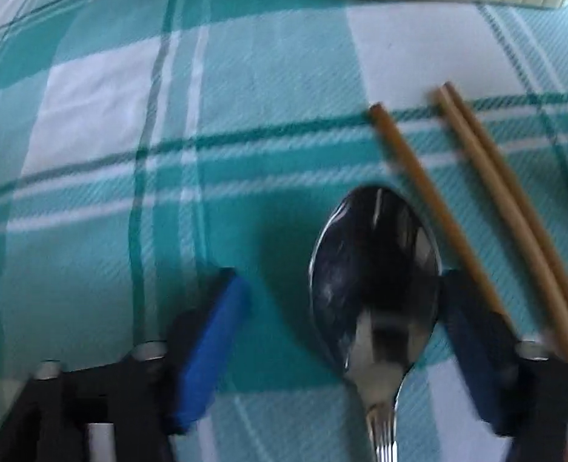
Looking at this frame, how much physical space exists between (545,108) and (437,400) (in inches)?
5.28

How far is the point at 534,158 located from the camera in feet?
0.417

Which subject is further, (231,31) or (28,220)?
(231,31)

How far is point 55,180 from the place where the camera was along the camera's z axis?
0.155m

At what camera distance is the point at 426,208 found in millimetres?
128

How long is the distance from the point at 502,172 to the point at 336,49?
9.3 cm

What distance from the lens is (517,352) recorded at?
0.070 m

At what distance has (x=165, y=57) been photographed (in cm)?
17.1

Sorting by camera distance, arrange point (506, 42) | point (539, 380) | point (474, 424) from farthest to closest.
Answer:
1. point (506, 42)
2. point (474, 424)
3. point (539, 380)

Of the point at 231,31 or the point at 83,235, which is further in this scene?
the point at 231,31

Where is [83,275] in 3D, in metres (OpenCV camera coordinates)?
(-0.082, 0.020, 0.137)

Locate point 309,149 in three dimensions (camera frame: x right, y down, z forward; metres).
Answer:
(0.010, -0.031, 0.142)

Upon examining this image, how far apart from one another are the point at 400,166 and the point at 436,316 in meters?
0.060

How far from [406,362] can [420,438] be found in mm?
32

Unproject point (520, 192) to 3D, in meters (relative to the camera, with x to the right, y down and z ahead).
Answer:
(0.088, -0.012, 0.120)

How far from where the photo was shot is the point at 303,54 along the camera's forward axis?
159 millimetres

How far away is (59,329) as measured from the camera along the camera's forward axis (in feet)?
0.430

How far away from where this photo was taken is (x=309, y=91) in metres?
0.151

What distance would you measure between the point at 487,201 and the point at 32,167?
0.211m

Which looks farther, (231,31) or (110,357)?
(231,31)

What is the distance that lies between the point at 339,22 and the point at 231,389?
169mm

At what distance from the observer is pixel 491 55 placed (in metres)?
0.147

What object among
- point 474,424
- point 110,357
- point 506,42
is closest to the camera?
point 474,424
